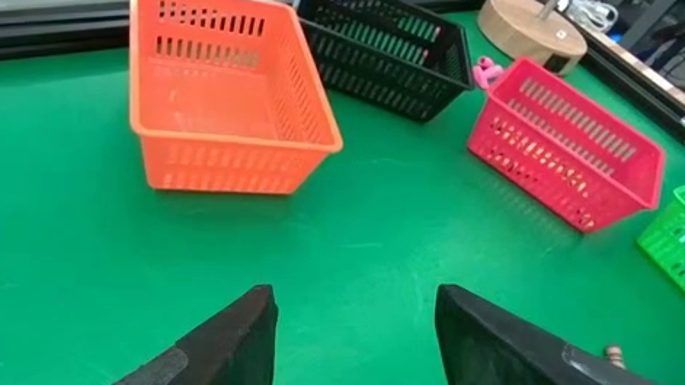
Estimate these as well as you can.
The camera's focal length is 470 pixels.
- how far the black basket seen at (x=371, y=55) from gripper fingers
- 30.3 cm
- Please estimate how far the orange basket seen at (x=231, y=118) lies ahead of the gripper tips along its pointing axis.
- 24.8 cm
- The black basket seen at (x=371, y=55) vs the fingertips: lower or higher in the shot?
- higher
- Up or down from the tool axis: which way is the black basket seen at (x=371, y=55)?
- up
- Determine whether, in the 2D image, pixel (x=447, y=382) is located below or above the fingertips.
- below
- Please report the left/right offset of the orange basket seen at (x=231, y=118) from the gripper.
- left by 6.9 cm
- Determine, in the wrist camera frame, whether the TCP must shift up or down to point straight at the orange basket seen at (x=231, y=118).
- up
